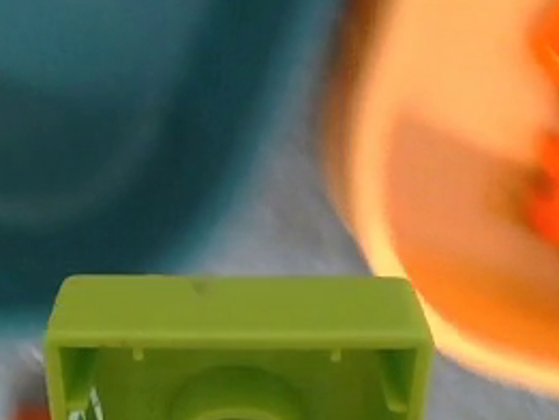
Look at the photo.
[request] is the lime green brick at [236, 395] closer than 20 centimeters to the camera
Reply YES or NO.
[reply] YES.
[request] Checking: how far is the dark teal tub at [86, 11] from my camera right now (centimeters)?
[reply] 21.6 centimeters.
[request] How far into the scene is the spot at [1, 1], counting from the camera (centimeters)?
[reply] 21.0 centimeters.
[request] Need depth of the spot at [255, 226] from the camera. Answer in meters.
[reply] 0.239 meters.
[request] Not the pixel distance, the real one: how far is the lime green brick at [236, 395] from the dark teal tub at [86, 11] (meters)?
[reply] 0.167 meters.
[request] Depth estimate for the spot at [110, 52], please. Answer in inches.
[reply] 8.6 inches.
